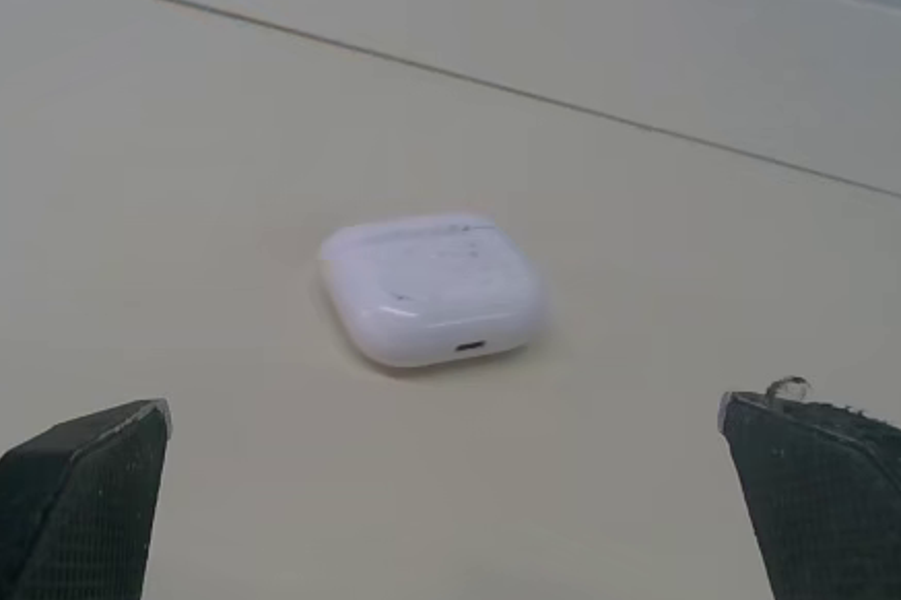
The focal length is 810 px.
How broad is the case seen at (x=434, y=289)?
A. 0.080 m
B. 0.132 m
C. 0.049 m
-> C.
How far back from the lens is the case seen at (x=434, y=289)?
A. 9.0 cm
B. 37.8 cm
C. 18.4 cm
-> C.
